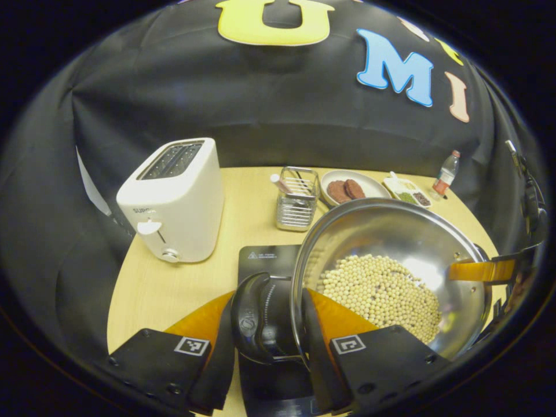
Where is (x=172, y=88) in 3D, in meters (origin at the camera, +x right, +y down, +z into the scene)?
(-0.294, -0.394, 0.353)

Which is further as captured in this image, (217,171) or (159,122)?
(159,122)

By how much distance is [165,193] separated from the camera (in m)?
0.21

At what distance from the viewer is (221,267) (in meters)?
0.32

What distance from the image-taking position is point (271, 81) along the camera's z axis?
398mm

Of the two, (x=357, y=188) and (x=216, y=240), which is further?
(x=357, y=188)

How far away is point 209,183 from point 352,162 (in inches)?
20.16

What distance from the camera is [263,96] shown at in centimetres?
42.9

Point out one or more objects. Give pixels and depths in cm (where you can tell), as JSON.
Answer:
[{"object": "white toaster", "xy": [174, 203], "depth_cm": 21.3}, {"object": "black induction cooktop", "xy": [262, 257], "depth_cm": 28.3}, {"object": "steel pot", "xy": [389, 261], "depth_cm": 23.5}, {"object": "black side handle", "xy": [249, 319], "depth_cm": 9.8}, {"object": "wire basket", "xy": [296, 199]}]

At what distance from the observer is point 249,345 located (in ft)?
0.27

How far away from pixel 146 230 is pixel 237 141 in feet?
1.38

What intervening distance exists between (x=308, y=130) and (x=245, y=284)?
530 mm

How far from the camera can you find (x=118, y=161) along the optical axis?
48.2cm

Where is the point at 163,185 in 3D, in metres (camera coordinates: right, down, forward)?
(-0.156, -0.036, 0.216)

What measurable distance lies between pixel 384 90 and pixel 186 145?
637 millimetres

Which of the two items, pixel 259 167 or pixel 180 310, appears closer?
pixel 180 310

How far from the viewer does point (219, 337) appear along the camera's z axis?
7.4 cm

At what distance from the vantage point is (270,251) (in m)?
0.29
